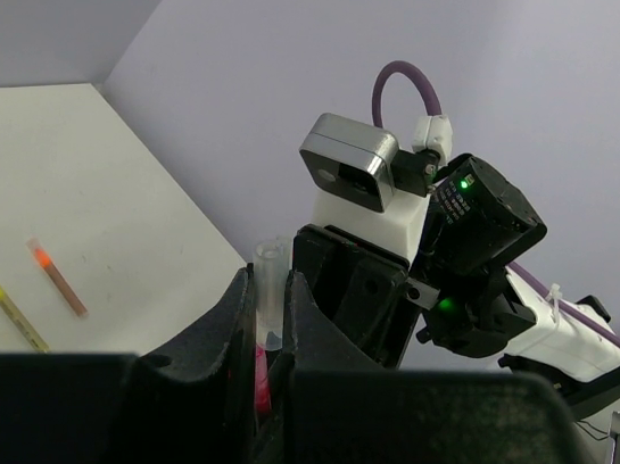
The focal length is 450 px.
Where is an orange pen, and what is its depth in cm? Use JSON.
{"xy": [42, 258], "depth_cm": 55.6}
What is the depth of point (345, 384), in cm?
3.7
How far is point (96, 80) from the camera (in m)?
0.855
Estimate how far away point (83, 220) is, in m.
0.644
